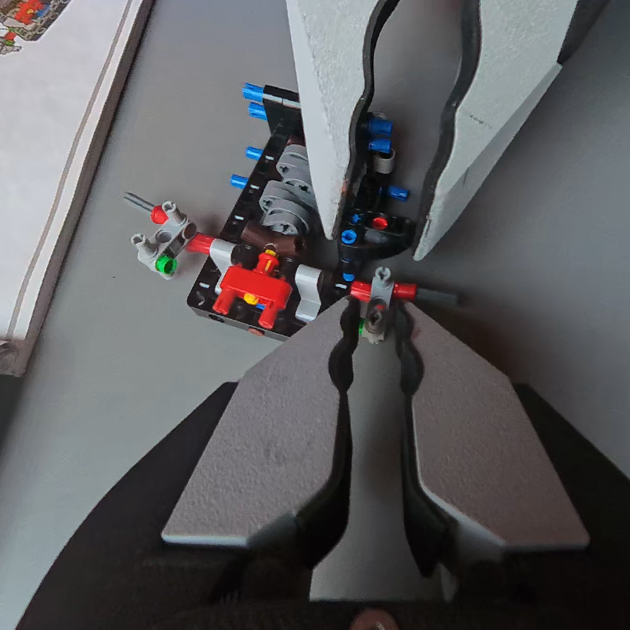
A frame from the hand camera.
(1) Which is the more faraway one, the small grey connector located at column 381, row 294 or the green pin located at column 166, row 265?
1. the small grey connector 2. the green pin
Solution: 2. the green pin
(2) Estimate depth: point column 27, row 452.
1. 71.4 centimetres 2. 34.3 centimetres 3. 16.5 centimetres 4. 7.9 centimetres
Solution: 3. 16.5 centimetres
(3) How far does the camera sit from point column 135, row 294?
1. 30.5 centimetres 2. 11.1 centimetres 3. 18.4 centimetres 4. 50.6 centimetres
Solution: 3. 18.4 centimetres
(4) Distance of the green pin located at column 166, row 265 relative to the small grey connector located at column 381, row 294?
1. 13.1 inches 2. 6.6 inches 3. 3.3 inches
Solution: 3. 3.3 inches
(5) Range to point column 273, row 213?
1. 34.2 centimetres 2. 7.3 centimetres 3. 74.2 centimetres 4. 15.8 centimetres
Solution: 4. 15.8 centimetres
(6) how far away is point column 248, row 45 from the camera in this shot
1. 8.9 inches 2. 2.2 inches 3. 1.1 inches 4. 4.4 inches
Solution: 1. 8.9 inches
